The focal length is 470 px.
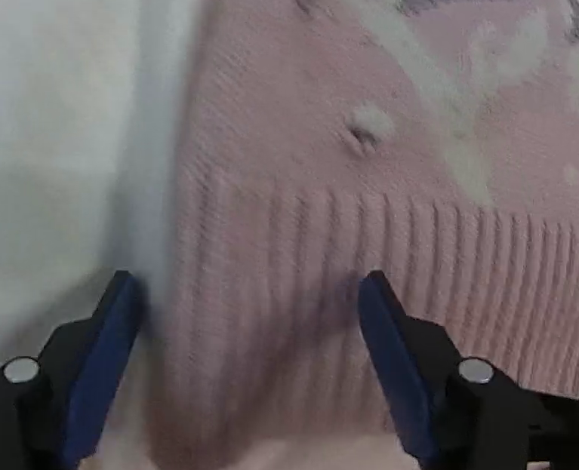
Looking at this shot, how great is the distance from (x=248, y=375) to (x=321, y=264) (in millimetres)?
34

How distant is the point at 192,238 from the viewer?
0.107 m

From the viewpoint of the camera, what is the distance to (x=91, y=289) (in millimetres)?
106

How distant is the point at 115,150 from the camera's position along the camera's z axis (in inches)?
4.08

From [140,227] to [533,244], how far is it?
128mm

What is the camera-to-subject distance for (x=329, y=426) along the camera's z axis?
12.7cm

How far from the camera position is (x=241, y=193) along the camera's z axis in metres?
0.113

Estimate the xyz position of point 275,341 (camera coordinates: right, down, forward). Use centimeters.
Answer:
(-0.3, 2.7, 11.7)

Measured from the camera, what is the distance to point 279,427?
121 mm

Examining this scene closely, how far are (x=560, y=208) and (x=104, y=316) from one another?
158 mm

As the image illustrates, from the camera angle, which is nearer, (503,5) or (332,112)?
(332,112)

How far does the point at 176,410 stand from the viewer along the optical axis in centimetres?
10.9

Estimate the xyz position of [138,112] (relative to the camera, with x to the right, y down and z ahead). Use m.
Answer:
(-0.036, -0.029, 0.103)

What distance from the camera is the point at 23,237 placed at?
9.7cm

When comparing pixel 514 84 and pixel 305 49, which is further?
pixel 514 84

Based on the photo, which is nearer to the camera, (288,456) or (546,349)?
(288,456)

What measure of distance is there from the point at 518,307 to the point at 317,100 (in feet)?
0.334

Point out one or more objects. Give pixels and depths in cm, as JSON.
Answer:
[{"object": "ribbed hem", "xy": [324, 247], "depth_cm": 12.0}, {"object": "pink knitted sweater", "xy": [461, 67], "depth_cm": 13.3}]
